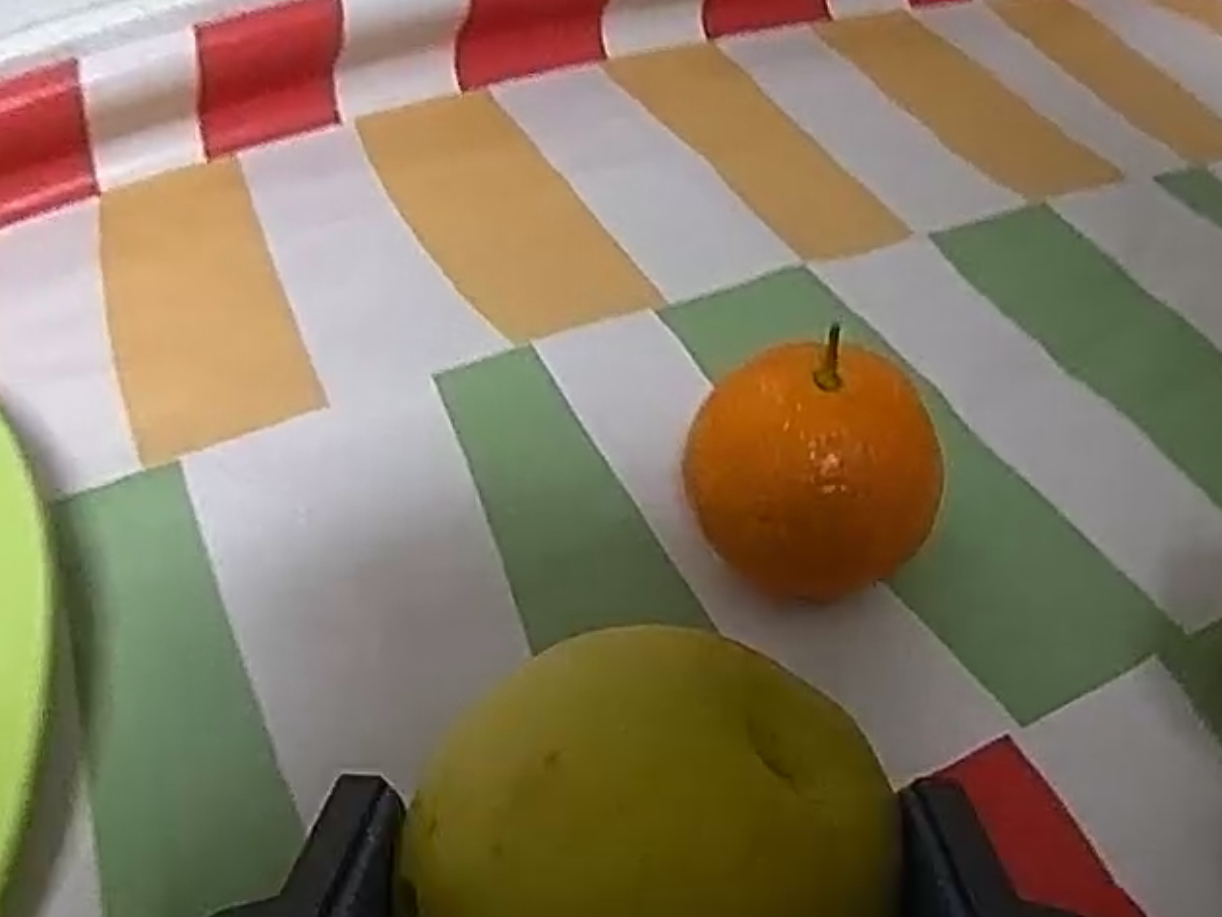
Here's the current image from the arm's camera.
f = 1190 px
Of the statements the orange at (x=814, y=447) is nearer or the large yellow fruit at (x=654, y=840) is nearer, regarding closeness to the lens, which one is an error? the orange is nearer
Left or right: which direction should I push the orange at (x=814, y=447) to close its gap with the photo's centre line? left
